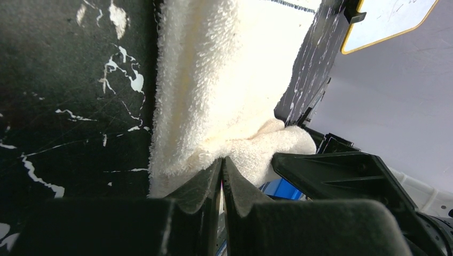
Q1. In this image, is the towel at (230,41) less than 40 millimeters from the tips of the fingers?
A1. no

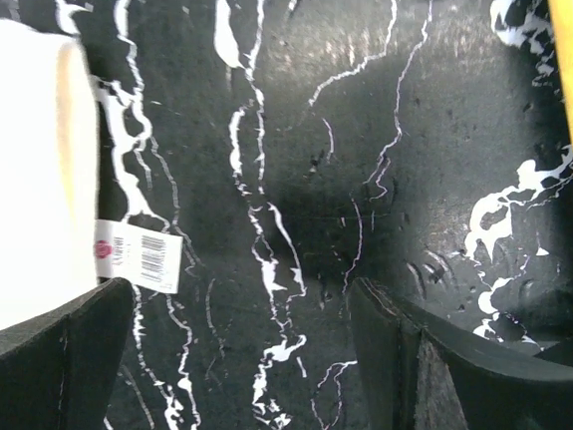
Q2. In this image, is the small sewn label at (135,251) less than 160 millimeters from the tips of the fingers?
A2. yes

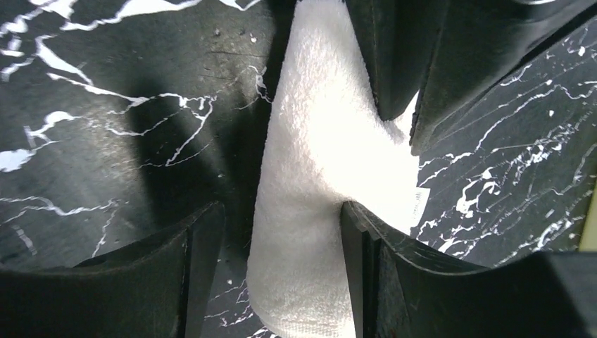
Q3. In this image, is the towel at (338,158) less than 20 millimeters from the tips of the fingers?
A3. no

